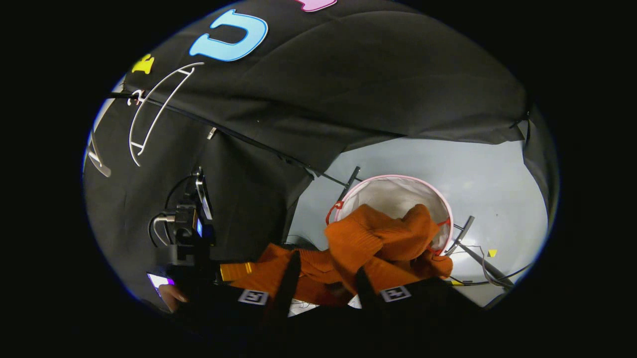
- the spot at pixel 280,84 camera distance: 21.2 inches
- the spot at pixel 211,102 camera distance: 22.1 inches
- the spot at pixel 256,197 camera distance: 44.7 inches
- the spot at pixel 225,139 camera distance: 32.3 inches
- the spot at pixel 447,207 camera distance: 11.6 inches
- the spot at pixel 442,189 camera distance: 25.4 inches
